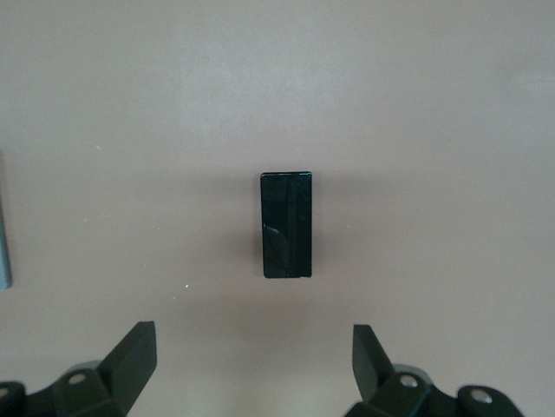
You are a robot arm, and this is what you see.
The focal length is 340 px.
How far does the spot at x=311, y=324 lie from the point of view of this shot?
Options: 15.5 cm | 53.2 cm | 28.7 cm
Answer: 53.2 cm
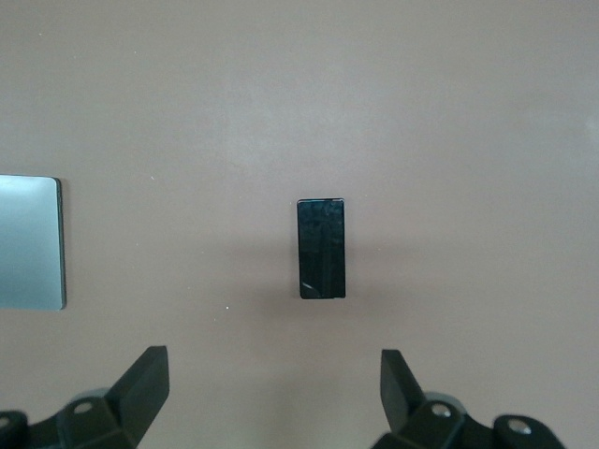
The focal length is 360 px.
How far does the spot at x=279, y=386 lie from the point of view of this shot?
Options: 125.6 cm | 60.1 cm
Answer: 60.1 cm
